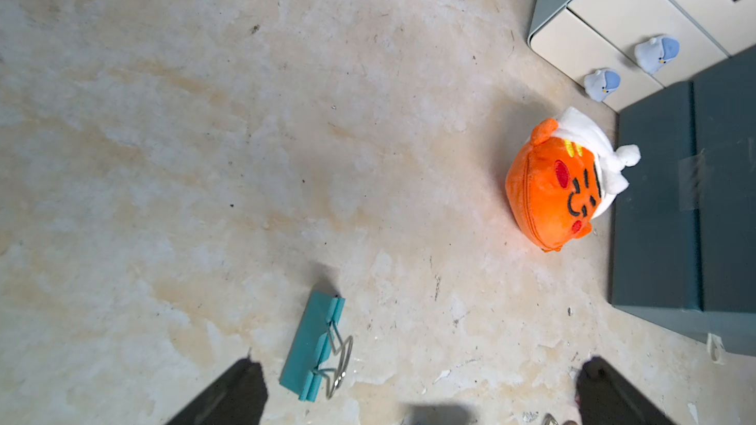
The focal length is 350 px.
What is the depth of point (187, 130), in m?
0.210
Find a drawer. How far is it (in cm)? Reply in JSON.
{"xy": [626, 10], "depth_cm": 29.5}
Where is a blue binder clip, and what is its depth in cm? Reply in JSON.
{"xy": [317, 340], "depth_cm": 19.5}
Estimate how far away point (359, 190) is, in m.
0.246
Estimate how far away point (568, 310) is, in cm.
30.0
